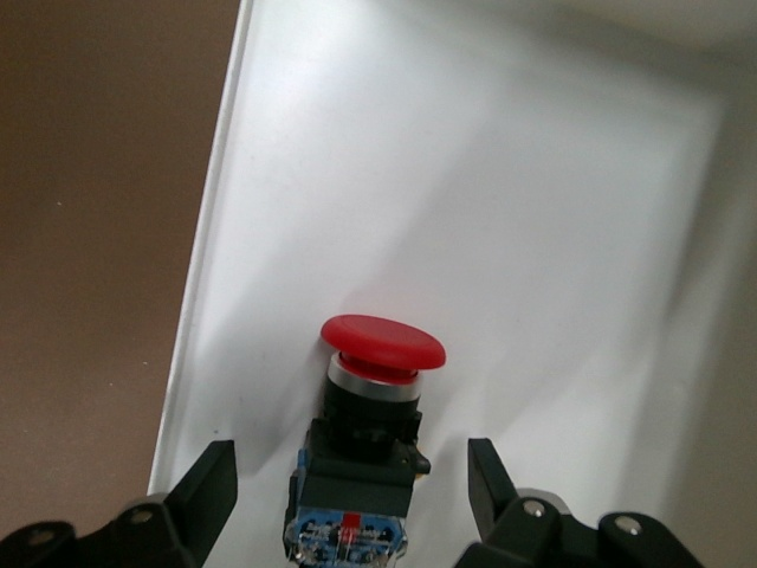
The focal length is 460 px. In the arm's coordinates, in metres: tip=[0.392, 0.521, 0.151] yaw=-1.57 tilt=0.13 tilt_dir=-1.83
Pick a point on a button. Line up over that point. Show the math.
Button: at (369, 408)
Spot straight below the gripper: (351, 452)
Error right in the picture ≈ 0.004 m
Error up in the picture ≈ 0.029 m
Picture right, in the arm's axes = (cos(yaw), sin(yaw)) = (cos(-1.57), sin(-1.57)) = (0.001, -1.000)
Picture up, in the arm's axes = (-sin(yaw), cos(yaw)) = (1.000, 0.001)
Move = error right × picture right + error up × picture up = 0.004 × (0.001, -1.000) + 0.029 × (1.000, 0.001) = (0.029, -0.004) m
Target = tip + move = (0.392, 0.521) + (0.029, -0.004) = (0.421, 0.517) m
Distance to move = √(0.029² + (-0.004)²) = 0.029 m
Lined up before moving (within 0.02 m)? 0.029 ≥ 0.02, so no
